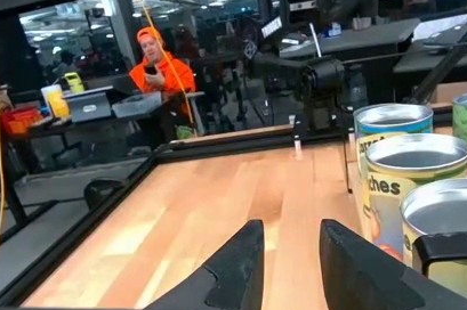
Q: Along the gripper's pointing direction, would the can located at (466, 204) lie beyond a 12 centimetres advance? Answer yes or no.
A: No.
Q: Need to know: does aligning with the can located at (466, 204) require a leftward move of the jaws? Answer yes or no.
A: No.
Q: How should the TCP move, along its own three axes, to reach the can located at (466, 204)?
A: Right 9.5 centimetres, then down 2.4 centimetres, then forward 7.1 centimetres.
